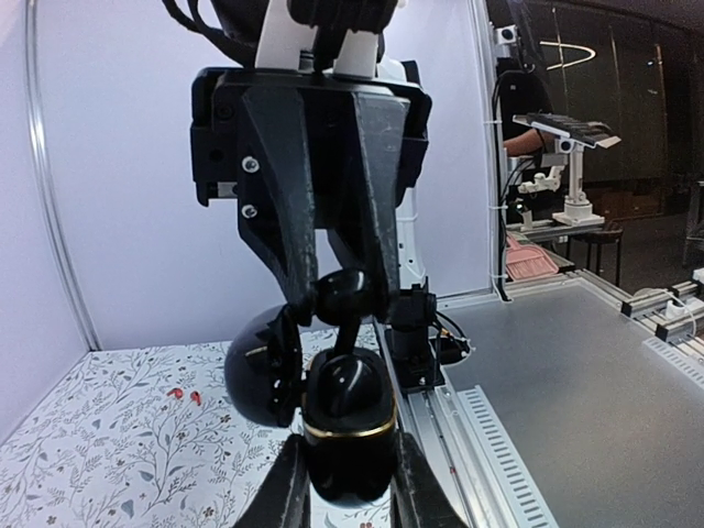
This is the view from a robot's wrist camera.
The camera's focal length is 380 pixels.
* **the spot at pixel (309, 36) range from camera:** 13.1 centimeters
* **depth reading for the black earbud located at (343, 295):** 9.7 centimeters
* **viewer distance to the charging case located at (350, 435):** 7.1 centimeters
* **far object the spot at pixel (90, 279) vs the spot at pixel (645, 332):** The spot at pixel (90, 279)
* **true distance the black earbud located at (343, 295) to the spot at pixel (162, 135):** 76.2 centimeters
